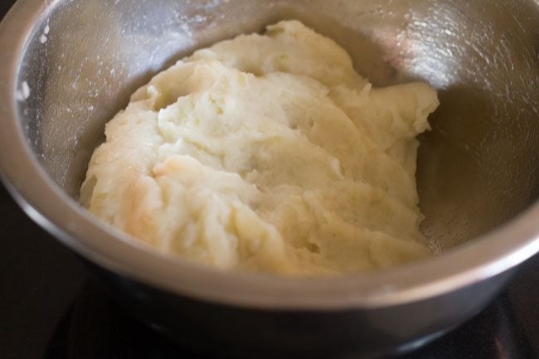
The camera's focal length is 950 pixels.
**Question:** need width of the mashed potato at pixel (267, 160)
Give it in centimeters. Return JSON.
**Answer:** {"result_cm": 14.0}

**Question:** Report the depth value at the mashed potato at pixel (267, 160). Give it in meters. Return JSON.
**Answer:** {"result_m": 0.415}

